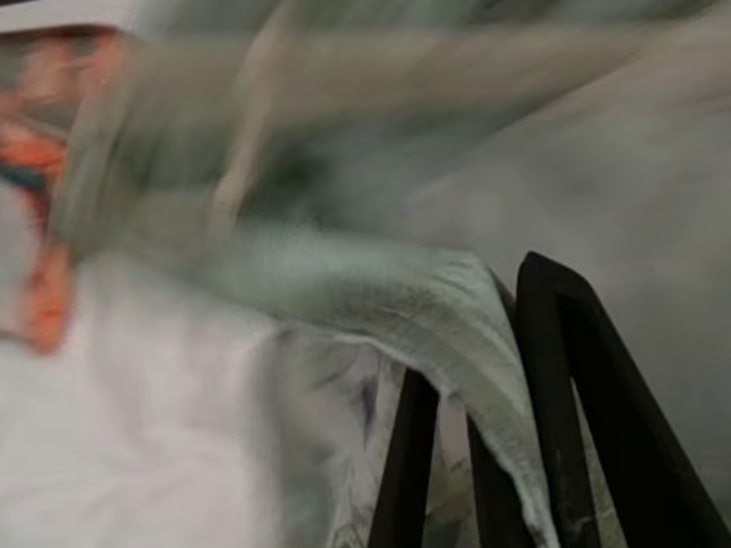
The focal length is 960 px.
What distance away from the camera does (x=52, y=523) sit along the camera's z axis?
0.578 m

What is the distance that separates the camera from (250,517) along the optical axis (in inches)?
23.06

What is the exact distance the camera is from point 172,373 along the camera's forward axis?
650 millimetres

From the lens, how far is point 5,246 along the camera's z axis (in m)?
0.683

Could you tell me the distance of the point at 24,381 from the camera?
64.1cm

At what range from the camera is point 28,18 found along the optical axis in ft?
2.539

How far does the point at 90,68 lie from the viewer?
2.528 feet

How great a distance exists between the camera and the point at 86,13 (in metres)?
0.769

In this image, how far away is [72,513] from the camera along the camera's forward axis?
0.583m
